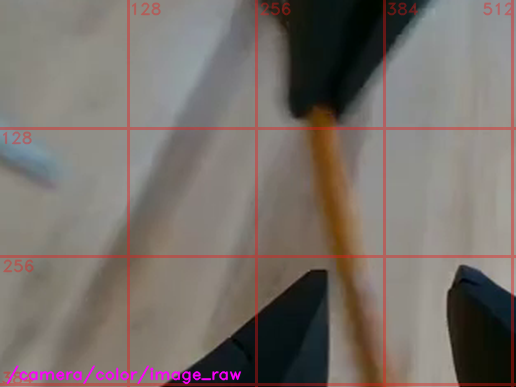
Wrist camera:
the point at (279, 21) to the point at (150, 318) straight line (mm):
182
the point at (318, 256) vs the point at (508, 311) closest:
point at (508, 311)
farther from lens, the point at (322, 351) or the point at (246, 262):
point at (246, 262)
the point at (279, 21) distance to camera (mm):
302
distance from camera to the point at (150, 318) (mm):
196
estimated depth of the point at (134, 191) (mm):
219
